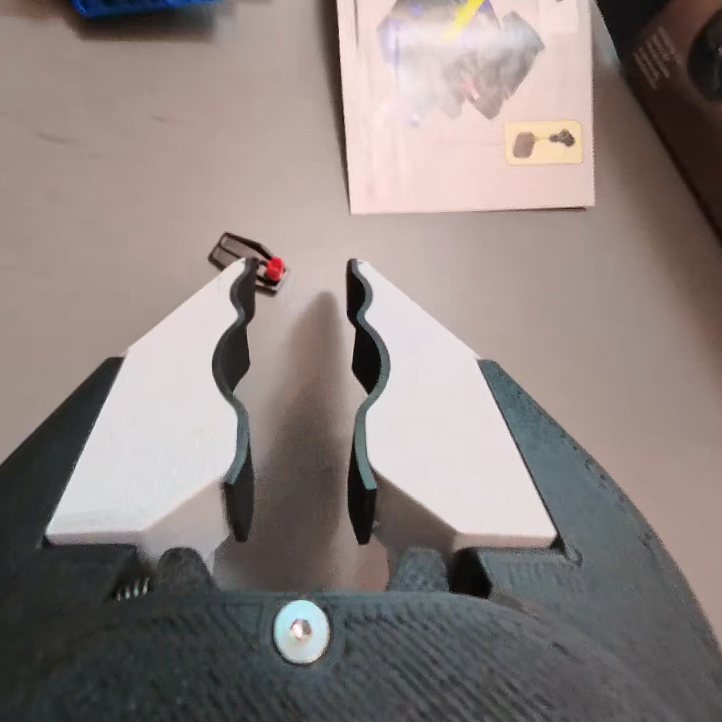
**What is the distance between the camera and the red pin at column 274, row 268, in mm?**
151

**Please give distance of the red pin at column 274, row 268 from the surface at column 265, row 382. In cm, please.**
3.9

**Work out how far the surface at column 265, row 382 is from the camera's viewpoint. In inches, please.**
6.2

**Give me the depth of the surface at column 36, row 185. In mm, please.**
142

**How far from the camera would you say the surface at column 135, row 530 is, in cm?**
6.3

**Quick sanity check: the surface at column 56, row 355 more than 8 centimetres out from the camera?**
Yes.

